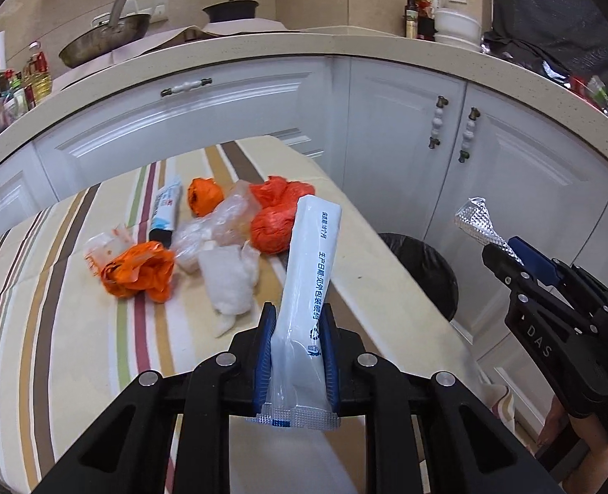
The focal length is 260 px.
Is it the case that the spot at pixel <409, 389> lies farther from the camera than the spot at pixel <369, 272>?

nope

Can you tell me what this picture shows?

A black gripper holds a long white packet with blue printing over a striped tabletop scattered with crumpled bags and wrappers, in a kitchen with white cabinets, while a second gripper on the right holds a piece of crumpled foil near a black-lined bin.

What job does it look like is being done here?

Clearing rubbish off a table

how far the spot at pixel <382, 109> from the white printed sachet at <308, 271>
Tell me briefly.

Best guess: 59.6 centimetres.

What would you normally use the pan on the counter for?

It is normally used for cooking food on a stove.

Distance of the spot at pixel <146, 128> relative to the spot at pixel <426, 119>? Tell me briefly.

About 61.8 centimetres apart.

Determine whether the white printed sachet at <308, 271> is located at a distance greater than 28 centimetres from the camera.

nope

